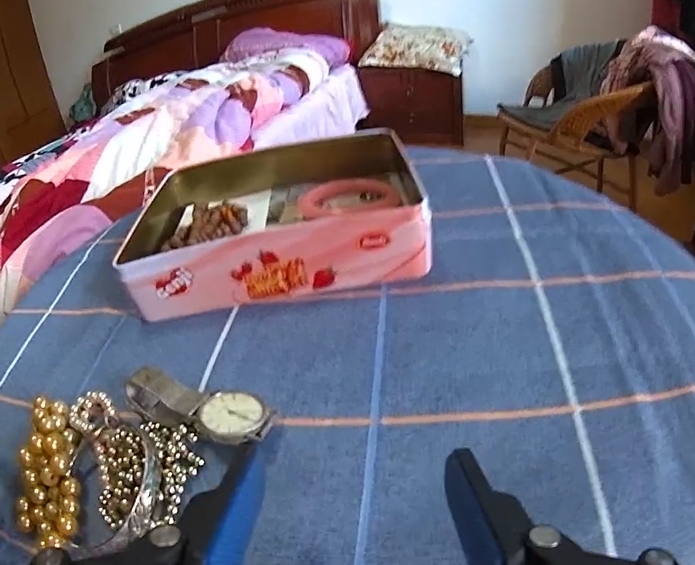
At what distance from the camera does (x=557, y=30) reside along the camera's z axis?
1.780 meters

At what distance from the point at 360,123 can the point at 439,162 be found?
1.882 metres

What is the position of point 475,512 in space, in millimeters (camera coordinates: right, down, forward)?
(28, 48, 74)

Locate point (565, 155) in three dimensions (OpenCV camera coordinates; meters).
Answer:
(0.807, -0.509, 1.346)

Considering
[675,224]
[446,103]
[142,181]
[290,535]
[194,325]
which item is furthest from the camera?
[446,103]

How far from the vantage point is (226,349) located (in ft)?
0.713

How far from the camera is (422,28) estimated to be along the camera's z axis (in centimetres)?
186.0

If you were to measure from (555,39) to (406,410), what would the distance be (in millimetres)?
2487

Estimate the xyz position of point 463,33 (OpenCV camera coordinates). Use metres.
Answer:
(0.611, -1.384, 1.882)

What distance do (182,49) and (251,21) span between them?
49.3cm

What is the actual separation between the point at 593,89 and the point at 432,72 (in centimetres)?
92.7

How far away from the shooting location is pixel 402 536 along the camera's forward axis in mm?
124

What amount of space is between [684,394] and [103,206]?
2.432 ft

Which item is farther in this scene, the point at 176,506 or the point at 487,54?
the point at 487,54

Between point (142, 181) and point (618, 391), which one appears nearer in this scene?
point (618, 391)

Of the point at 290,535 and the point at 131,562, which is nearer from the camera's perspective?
the point at 131,562

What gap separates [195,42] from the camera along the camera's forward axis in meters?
2.098

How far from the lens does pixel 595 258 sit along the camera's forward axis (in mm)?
230

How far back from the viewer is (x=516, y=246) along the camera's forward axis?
0.827 ft

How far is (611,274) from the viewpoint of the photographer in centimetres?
21.6

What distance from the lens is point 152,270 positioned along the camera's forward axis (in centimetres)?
22.6

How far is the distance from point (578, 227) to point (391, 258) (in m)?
0.142

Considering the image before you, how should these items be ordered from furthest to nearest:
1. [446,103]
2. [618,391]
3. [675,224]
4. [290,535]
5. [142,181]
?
[446,103] > [675,224] > [142,181] > [618,391] > [290,535]
